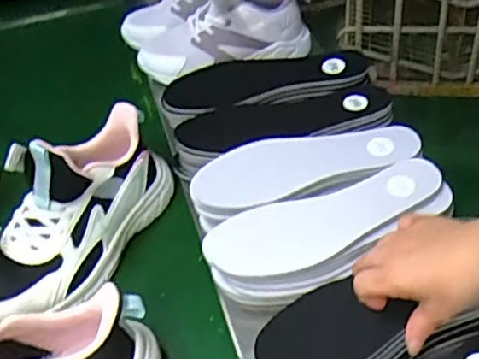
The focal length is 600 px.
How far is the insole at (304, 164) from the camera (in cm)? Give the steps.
Edge pixels: (189, 193), (419, 136)
Physical span ≈ 23.6 cm
Span in pixels = √((419 − 189)² + (193 − 136)²) = 237 px
Depth = focal length × physical span / span in pixels = 600 × 23.6 / 237 = 59.7 cm
